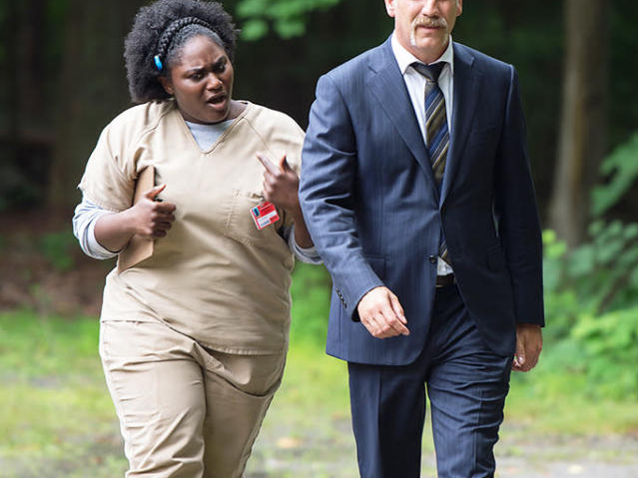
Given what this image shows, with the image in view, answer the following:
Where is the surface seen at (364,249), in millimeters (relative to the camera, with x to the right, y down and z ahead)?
(153, 37, 8218)

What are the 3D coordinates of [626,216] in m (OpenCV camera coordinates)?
(4.72, -0.35, 37.91)

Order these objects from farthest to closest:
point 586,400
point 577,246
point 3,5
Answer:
point 3,5 > point 577,246 > point 586,400

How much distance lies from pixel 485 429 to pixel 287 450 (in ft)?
29.9

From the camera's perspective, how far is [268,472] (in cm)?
1576

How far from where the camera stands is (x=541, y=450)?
1703 cm

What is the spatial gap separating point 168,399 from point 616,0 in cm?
2631

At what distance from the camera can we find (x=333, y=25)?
4004 cm

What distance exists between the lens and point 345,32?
39.3 metres

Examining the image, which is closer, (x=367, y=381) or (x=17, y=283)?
(x=367, y=381)

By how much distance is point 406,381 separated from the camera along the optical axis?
819 cm

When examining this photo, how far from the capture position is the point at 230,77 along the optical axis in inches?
342

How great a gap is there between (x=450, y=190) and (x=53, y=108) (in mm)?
42321

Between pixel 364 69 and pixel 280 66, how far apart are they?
3153 cm

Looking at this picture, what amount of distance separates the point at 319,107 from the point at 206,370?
3.26 ft

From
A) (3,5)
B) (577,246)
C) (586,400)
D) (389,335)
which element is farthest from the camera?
(3,5)

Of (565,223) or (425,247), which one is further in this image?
(565,223)

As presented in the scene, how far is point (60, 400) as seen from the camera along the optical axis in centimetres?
1923

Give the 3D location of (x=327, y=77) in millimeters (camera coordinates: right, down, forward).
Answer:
(30, -543, 8298)

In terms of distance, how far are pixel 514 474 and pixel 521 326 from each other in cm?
693

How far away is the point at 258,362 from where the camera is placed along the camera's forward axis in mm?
8618

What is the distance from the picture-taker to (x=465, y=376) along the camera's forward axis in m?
8.11

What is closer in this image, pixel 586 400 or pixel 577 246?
pixel 586 400
